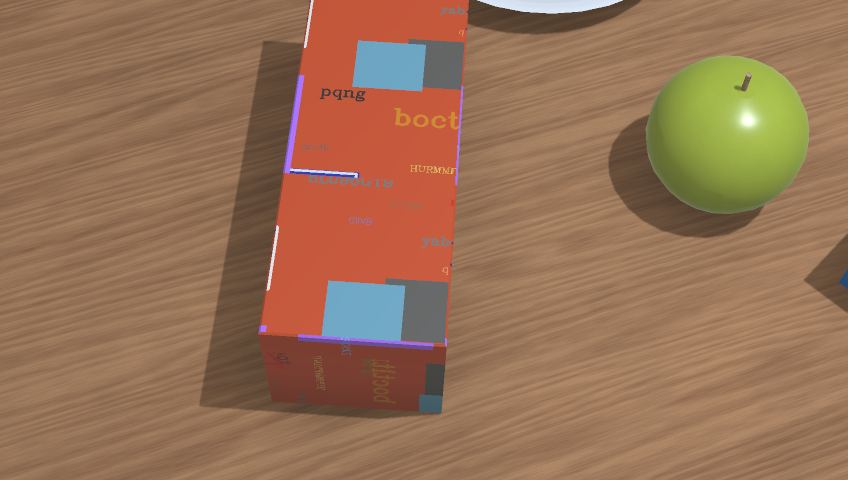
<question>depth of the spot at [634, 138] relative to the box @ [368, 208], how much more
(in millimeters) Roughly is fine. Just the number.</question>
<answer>103</answer>
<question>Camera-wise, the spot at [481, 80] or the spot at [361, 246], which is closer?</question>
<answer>spot at [361, 246]</answer>
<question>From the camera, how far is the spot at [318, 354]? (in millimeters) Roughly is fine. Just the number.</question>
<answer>496</answer>
